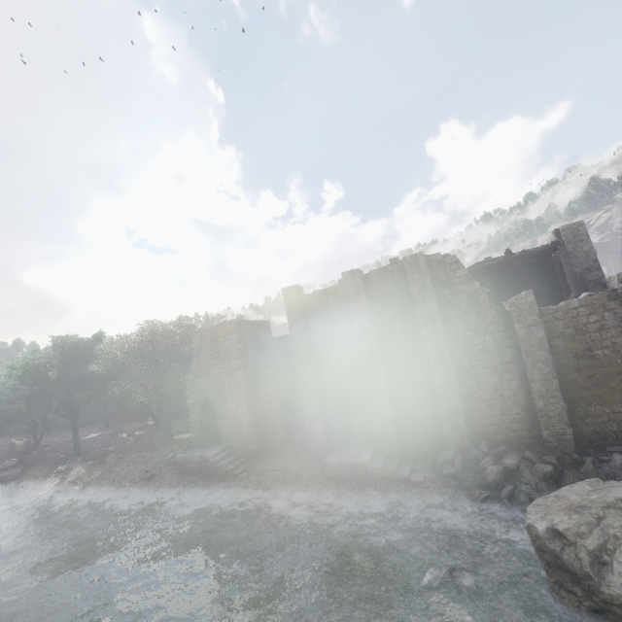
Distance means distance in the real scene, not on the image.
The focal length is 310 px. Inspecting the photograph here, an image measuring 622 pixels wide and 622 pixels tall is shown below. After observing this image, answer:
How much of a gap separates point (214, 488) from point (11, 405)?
30399 mm

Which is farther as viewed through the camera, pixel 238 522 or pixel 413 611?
pixel 238 522

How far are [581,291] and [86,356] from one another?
4309 cm

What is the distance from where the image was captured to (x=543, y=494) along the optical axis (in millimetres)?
14570

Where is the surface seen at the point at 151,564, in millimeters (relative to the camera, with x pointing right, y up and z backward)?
(-7803, -12357, -15180)

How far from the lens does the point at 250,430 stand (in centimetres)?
2444

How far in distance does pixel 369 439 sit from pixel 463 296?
11.2 metres

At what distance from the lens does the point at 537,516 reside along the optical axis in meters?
10.3

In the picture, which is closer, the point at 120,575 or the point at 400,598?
the point at 400,598

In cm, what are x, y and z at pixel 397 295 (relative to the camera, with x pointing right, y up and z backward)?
(577, 101, -2086)

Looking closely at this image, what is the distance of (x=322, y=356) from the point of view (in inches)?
898

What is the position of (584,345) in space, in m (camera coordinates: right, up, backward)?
(14.79, -1.87, -16.81)

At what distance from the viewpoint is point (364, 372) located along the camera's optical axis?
69.2 feet

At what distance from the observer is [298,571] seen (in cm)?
1322

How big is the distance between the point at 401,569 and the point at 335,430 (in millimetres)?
9908

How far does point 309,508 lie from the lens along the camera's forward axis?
17406 millimetres

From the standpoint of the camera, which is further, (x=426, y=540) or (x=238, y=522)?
(x=238, y=522)

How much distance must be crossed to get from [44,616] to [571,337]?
1105 inches

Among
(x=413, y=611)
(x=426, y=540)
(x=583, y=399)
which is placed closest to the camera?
(x=413, y=611)

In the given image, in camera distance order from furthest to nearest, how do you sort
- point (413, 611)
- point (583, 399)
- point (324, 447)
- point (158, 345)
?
1. point (158, 345)
2. point (324, 447)
3. point (583, 399)
4. point (413, 611)

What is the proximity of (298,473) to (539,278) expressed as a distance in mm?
24386

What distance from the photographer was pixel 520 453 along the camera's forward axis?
55.7ft

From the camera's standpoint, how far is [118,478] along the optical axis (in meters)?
24.8
